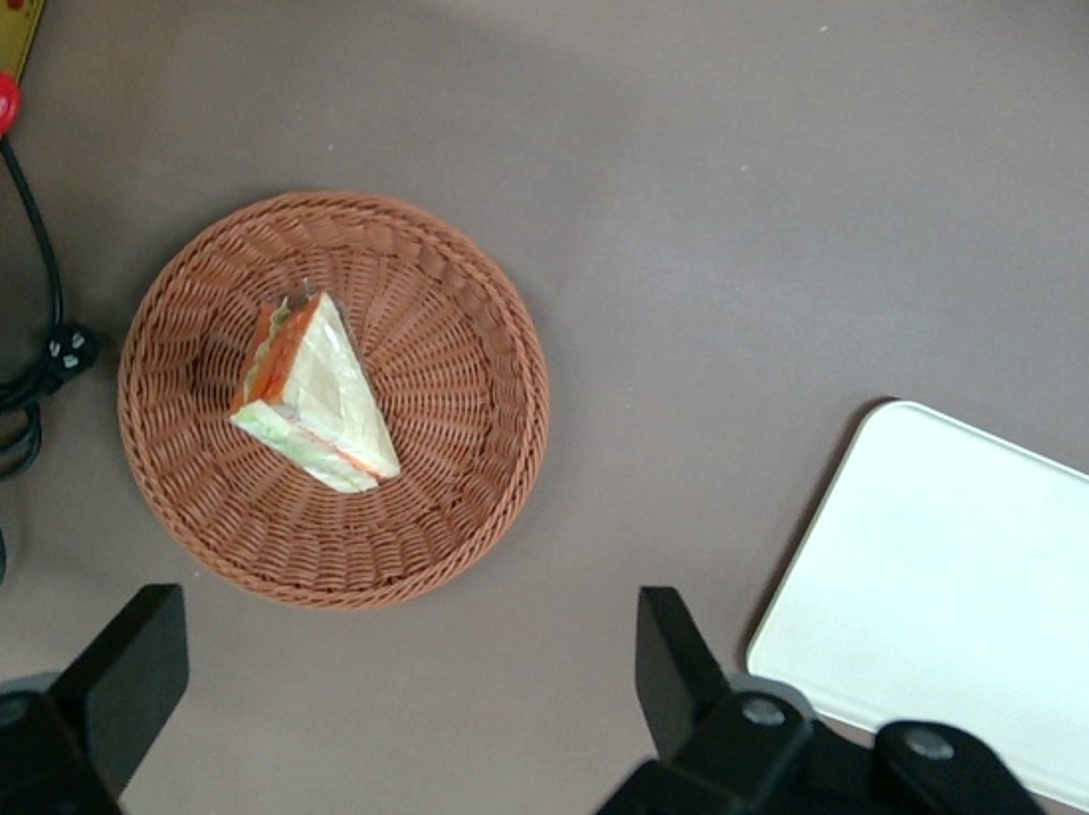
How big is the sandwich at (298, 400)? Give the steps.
Actual size ≈ 13.8 cm
Opposite edges: (261, 308), (335, 489)
Size in pixels = √((335 - 261)² + (489 - 308)²) = 196 px
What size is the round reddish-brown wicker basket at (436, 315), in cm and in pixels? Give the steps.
Actual size ≈ 29.0 cm
Opposite edges: (119, 401), (547, 401)
Size in pixels = 547 - 119 = 428 px
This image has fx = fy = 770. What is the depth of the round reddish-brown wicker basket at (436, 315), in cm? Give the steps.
Distance from the camera = focal length · actual size / size in pixels = 770 · 29.0 / 428 = 52.2 cm
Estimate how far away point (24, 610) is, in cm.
59.1
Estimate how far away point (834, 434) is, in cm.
60.2
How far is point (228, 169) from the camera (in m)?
0.55
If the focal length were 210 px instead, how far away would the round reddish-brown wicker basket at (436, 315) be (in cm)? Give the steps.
Distance from the camera = focal length · actual size / size in pixels = 210 · 29.0 / 428 = 14.2 cm
